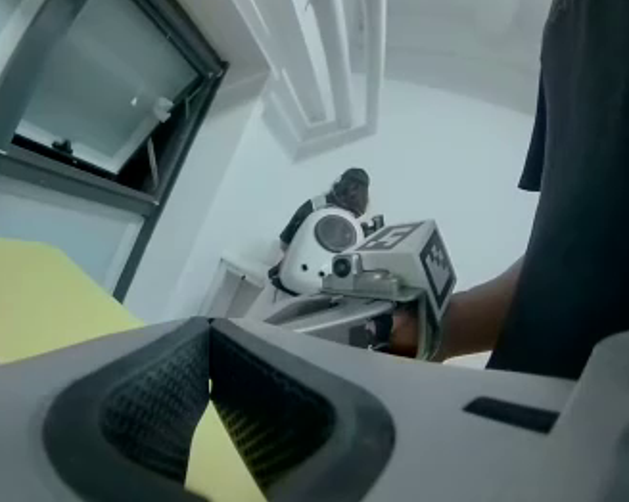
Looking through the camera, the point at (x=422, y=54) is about 208.3 centimetres away.
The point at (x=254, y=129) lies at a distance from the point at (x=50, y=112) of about 95.4 centimetres.
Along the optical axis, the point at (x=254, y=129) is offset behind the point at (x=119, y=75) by 44.9 centimetres.
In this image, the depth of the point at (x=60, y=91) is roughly 69.5 centimetres.
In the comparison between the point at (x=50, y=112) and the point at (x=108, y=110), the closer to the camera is the point at (x=50, y=112).
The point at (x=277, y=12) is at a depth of 103.7 centimetres.
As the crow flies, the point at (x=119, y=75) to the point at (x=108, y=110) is 17.5 centimetres.
